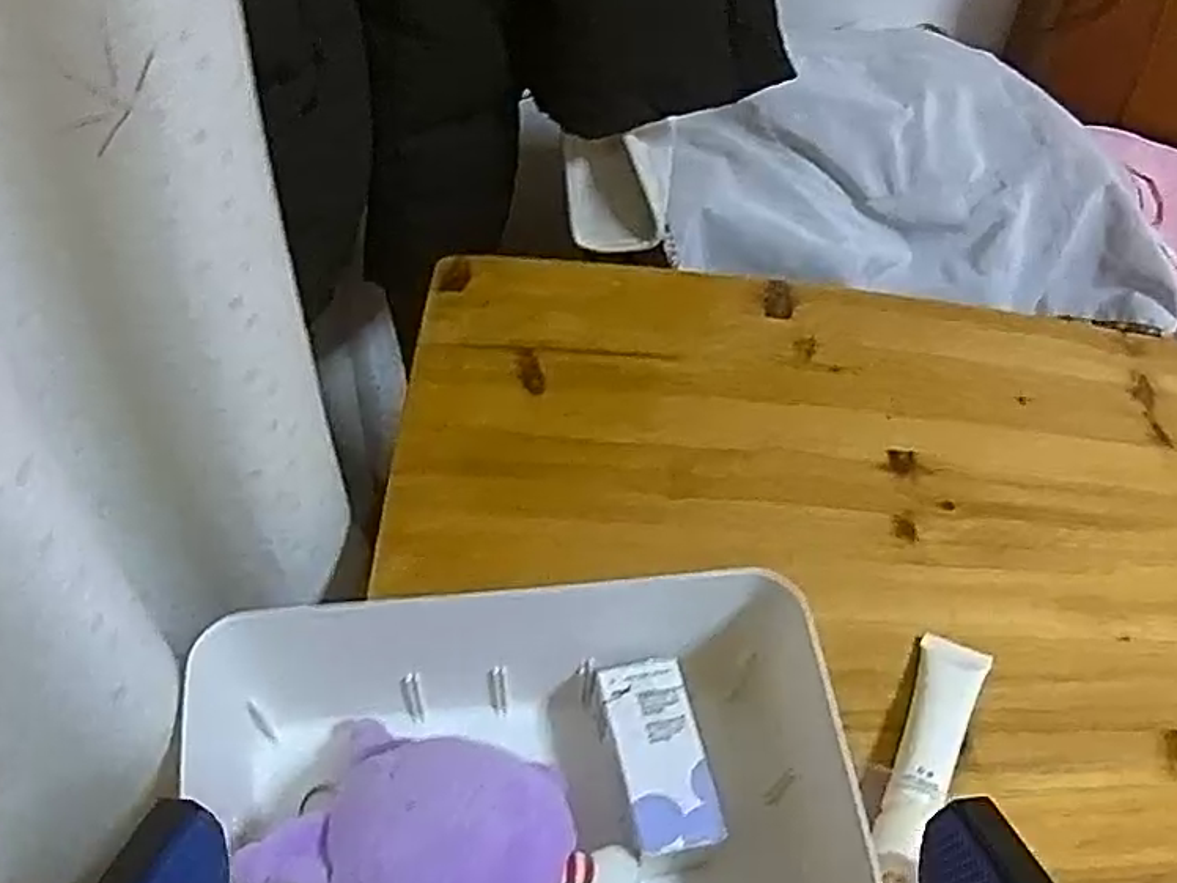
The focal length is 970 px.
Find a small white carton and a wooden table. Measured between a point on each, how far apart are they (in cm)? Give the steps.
Small white carton: pixel (664, 757), depth ~ 35.7 cm
Wooden table: pixel (1034, 506), depth ~ 49.9 cm
Difference in the image plane ~ 24.7 cm
Depth difference = 49.9 - 35.7 = 14.2 cm
Total distance = sqrt(difference in the image plane**2 + depth difference**2) = sqrt(24.7**2 + 14.2**2) = 28.5 cm
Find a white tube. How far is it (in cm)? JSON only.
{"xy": [932, 749], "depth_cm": 40.4}
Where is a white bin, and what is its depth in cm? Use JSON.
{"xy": [499, 614], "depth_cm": 35.6}
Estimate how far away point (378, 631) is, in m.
0.353
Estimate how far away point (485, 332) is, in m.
0.560
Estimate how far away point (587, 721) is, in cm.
38.1
